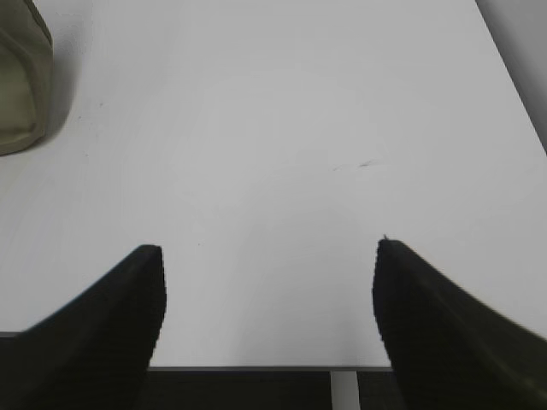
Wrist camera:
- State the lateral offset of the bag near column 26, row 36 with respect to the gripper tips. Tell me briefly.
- It comes to 17.1 cm left.
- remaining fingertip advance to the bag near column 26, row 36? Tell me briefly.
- Something like 22.6 cm.
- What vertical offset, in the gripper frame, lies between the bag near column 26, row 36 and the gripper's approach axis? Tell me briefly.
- Go 4.8 cm up.
